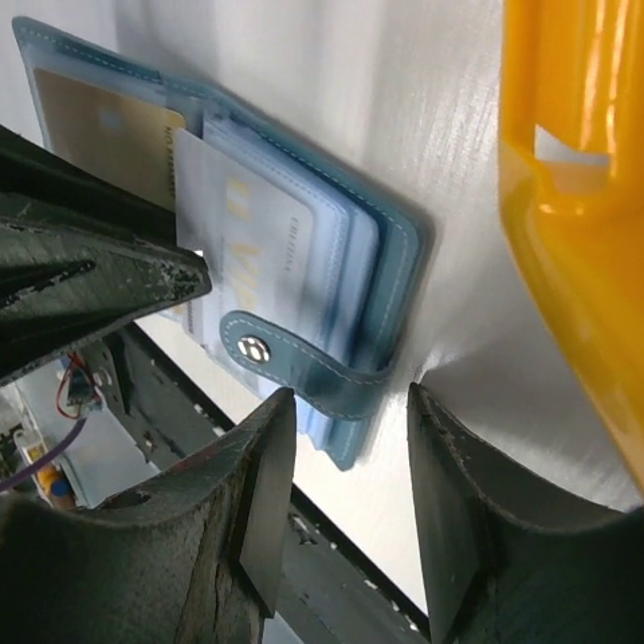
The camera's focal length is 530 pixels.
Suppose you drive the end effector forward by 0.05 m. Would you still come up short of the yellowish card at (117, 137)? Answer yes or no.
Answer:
yes
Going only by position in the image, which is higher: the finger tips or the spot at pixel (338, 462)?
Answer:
The finger tips are higher in the image.
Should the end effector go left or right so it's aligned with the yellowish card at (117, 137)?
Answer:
Hmm, left.
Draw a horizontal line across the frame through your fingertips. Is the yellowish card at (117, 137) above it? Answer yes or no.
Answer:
Yes.
